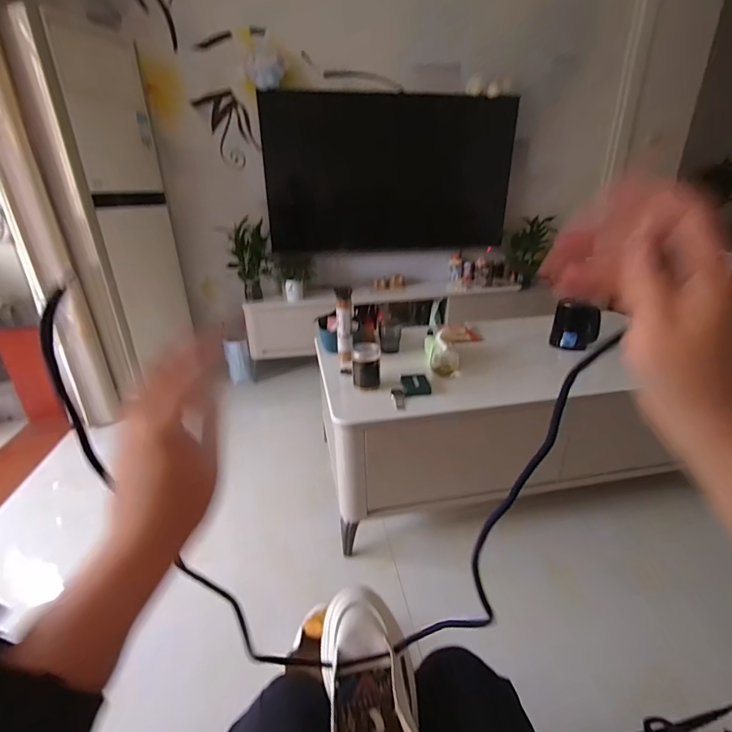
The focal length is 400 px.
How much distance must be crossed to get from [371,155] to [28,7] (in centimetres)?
162.0

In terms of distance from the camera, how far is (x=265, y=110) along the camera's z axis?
6.765 feet

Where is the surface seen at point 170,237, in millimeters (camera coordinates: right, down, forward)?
(-1031, -682, 2093)

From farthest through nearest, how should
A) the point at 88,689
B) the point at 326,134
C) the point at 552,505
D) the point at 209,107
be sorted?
1. the point at 326,134
2. the point at 209,107
3. the point at 552,505
4. the point at 88,689

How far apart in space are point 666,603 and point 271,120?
8.447 feet

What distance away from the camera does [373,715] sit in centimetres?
45.6

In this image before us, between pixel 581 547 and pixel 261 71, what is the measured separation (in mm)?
2448

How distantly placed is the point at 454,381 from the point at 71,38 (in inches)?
76.12

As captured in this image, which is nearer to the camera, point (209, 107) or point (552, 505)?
point (552, 505)

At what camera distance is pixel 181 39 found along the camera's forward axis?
1.942 meters

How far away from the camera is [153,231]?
6.523ft

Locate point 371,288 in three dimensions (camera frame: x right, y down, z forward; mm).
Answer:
(38, -524, 2692)

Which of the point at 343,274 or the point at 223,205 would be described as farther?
the point at 343,274

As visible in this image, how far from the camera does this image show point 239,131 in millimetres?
2165

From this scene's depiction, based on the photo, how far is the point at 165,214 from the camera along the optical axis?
6.633 ft

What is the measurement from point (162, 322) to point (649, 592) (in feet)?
7.608

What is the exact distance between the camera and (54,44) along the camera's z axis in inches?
58.04

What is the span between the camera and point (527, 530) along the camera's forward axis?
4.364 ft

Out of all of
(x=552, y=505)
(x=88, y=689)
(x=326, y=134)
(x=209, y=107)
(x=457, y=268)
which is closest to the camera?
(x=88, y=689)

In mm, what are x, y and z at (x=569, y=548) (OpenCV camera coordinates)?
(645, 577, 1255)

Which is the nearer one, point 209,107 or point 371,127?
point 209,107

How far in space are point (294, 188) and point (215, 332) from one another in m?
1.006

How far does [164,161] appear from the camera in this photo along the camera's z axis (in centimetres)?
213.2
